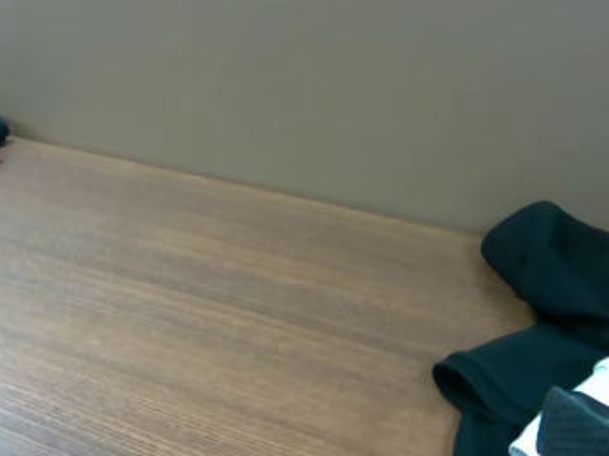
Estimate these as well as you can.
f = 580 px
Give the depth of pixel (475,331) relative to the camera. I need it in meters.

Maybe 0.463 m.

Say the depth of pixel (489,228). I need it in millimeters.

About 617 mm.

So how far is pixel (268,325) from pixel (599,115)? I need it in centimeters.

About 35.9 cm, straight-line.

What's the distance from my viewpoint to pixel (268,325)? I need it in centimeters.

That's 43.8 cm.

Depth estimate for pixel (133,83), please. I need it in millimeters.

It's about 658 mm away.

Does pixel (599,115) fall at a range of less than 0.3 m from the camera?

Nope.

